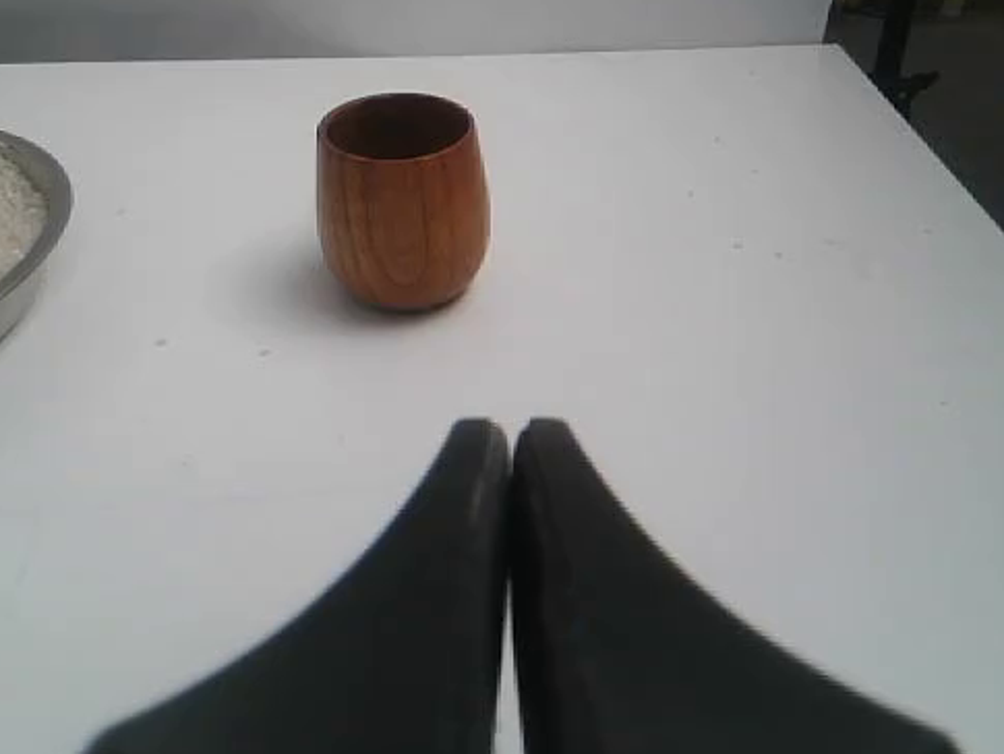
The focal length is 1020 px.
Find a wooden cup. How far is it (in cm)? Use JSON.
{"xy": [402, 189], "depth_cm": 39.5}
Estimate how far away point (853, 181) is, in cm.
55.6
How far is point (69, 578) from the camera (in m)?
0.329
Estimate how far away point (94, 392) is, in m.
0.406
